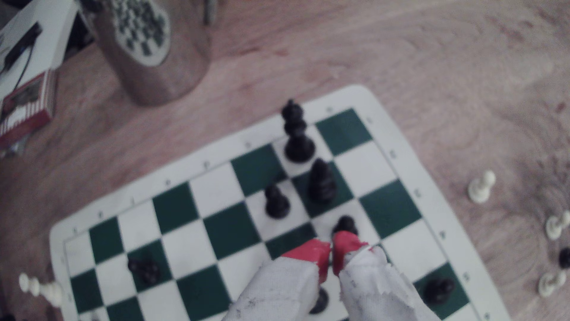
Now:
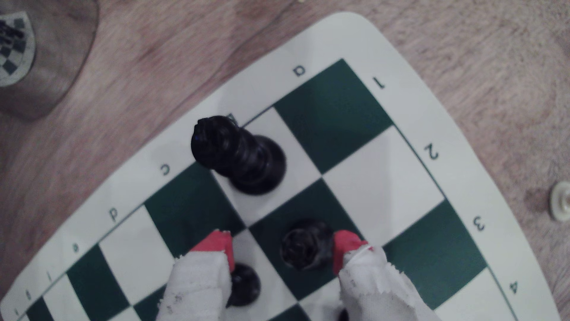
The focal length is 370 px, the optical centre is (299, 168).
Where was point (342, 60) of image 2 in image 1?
[352, 107]
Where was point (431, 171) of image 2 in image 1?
[391, 163]
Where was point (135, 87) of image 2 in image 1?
[235, 103]
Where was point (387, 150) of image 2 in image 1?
[368, 151]
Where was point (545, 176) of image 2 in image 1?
[465, 176]
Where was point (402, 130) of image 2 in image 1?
[377, 143]
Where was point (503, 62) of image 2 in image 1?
[443, 117]
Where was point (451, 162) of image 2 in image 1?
[403, 160]
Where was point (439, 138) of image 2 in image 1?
[398, 149]
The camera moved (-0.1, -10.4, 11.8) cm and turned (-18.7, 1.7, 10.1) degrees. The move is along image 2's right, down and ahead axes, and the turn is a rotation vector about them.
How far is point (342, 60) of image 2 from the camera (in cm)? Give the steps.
Match in image 1: (352, 107)
Lens distortion: small
Corrected for the turn = (352, 107) rotated by (18.7, -1.7, -10.1) degrees = (322, -37)
Shift in y = -37 - 60 = -97 px
Pixels from centre = -37 - 168 = -205 px
Depth = (focal length * move down - pixels from centre * move ahead) / shift = (370 * (-10.4) - (-205) * 11.8) / (-97) = (-3848 - (-2419)) / (-97) = -1429 / (-97) = 14.7 cm
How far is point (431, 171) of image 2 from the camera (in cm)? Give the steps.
Match in image 1: (391, 163)
Lens distortion: too large to triangulate
Depth ~ 14.2 cm
